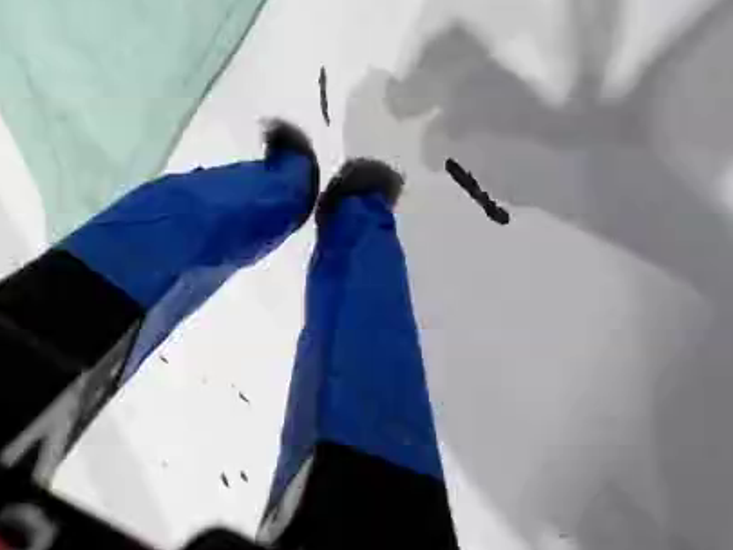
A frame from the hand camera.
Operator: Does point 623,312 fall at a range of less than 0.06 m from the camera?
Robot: no
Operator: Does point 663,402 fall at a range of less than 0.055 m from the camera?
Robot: no
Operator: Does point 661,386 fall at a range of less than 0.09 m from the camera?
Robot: no
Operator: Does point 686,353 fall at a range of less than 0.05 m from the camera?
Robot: no
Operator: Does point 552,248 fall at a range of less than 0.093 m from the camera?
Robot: no
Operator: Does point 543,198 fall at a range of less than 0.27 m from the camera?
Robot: yes
